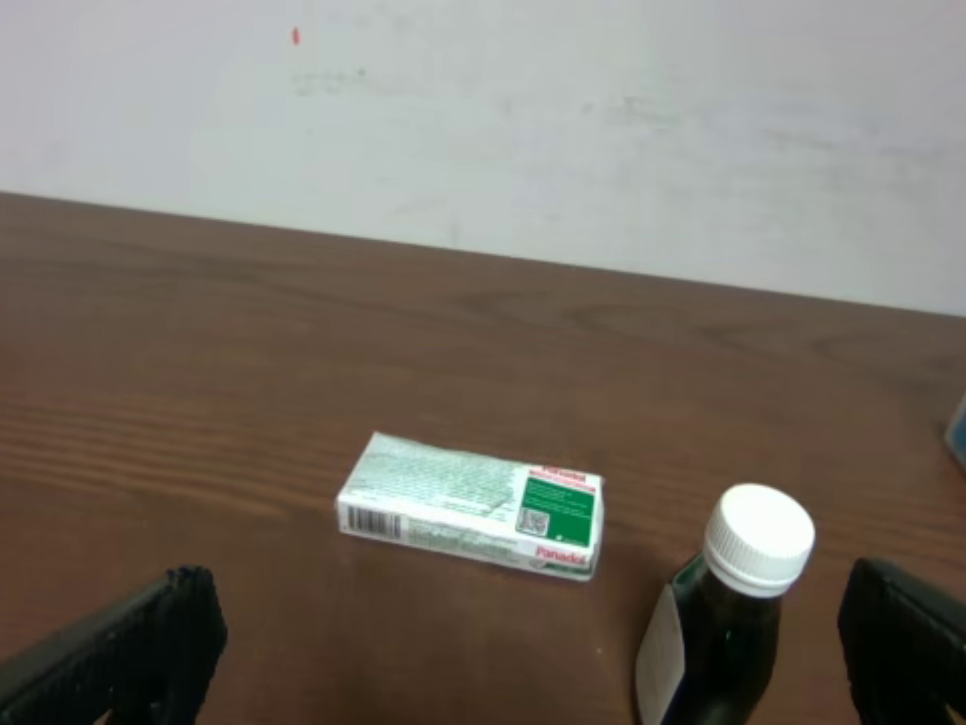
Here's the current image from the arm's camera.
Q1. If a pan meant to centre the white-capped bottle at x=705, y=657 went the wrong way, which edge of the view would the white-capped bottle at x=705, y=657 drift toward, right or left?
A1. right

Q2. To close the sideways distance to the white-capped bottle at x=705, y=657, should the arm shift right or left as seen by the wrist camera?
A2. right

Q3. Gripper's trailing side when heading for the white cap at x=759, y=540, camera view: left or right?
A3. left

